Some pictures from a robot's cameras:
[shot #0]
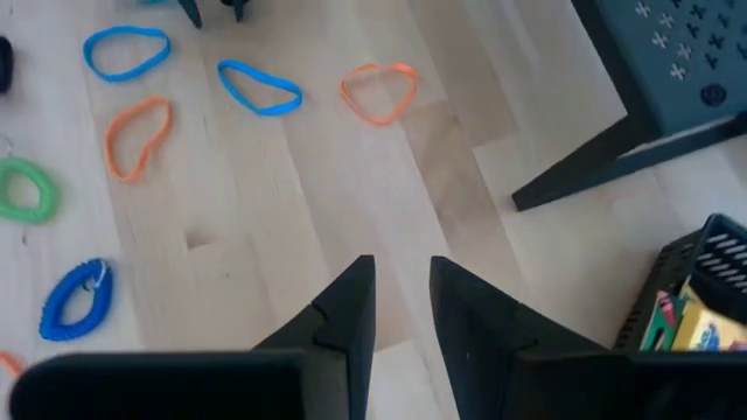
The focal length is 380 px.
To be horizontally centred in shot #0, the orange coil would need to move right.
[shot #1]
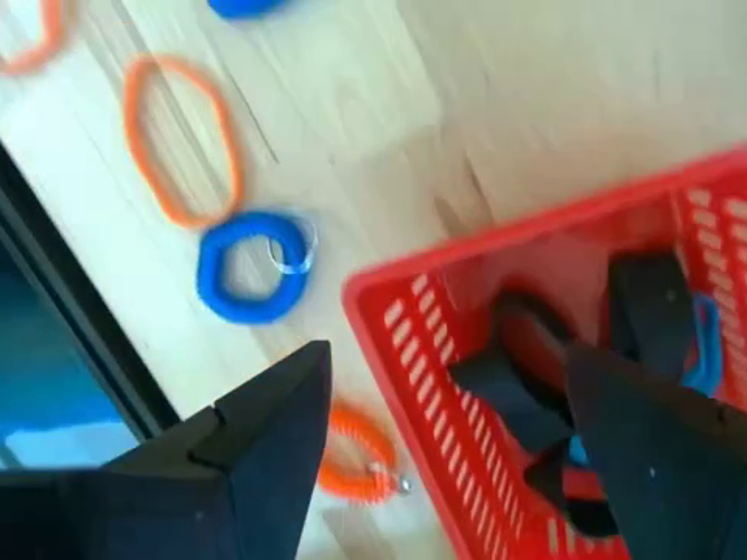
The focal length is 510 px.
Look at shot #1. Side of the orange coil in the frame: left.
